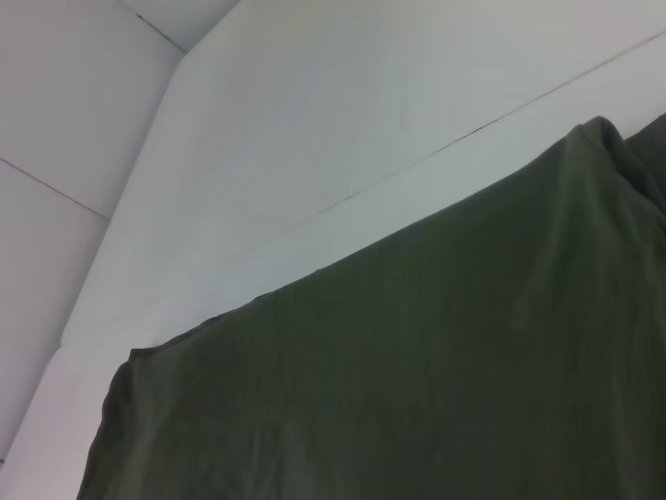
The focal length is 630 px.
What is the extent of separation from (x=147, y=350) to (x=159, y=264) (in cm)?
13.9

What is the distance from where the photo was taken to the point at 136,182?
1004 millimetres

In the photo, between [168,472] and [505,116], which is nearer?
[505,116]

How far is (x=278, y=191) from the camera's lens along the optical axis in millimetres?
590

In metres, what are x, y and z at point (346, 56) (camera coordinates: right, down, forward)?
(0.007, -0.193, 0.624)

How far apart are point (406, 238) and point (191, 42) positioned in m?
0.913

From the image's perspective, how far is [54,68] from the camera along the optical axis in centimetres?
103.1

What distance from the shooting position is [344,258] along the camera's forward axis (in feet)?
1.469

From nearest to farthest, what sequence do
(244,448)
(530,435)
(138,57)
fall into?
1. (530,435)
2. (244,448)
3. (138,57)

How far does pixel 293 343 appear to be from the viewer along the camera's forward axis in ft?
1.455

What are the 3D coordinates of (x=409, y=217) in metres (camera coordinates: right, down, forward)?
(0.046, -0.023, 0.414)

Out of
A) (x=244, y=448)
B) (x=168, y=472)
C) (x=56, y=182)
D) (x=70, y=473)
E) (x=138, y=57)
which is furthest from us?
(x=138, y=57)

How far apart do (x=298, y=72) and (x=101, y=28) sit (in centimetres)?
57.6

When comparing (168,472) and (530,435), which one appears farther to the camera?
(168,472)

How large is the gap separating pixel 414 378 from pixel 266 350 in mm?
159

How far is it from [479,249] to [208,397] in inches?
10.26

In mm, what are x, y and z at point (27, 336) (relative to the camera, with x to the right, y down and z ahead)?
(-439, 119, 897)

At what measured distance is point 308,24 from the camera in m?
0.753

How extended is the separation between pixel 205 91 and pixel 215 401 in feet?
1.975

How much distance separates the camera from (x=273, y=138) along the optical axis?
26.13 inches

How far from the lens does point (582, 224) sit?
0.289m

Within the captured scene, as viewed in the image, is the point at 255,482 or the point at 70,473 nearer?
the point at 255,482

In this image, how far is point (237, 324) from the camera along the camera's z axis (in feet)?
1.709
